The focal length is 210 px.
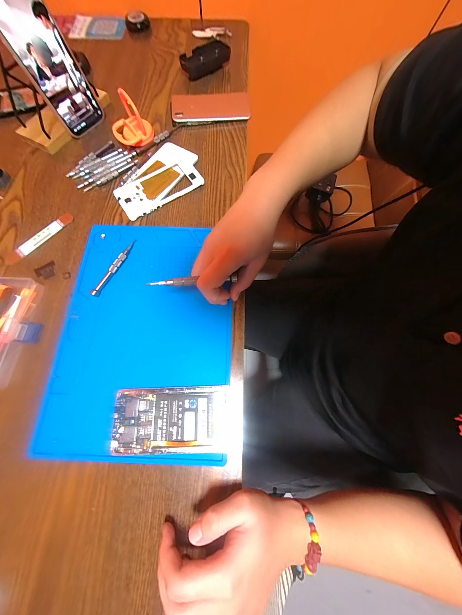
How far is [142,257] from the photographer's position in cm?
31.8

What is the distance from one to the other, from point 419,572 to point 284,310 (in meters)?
0.423

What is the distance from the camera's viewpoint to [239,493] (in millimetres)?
217

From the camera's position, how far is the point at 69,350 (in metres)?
0.276

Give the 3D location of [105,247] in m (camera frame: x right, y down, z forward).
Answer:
(-0.196, -0.093, 0.324)

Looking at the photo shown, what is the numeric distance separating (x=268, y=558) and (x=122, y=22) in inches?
40.49

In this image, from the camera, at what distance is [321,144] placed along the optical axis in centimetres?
25.4

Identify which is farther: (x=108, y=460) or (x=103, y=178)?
(x=103, y=178)

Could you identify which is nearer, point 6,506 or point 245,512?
point 245,512

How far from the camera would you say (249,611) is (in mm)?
181

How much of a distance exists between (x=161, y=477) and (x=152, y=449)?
3.3 centimetres

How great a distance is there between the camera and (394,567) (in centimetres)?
23.8

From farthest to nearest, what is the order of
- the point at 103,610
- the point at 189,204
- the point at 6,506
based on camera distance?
the point at 189,204 > the point at 6,506 > the point at 103,610

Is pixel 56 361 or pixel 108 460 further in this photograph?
pixel 56 361

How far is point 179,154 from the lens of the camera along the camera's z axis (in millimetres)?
374

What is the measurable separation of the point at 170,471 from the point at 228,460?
2.65 inches

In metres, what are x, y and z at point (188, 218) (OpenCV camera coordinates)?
(-0.070, -0.148, 0.344)

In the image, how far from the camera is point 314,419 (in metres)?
0.451

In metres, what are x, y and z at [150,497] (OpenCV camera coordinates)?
(-0.089, 0.211, 0.231)

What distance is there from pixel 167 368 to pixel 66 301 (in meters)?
0.177

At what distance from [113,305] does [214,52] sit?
0.577 meters

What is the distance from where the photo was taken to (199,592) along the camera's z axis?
0.174m

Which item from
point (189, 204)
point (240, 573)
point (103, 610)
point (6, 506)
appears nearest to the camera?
point (240, 573)
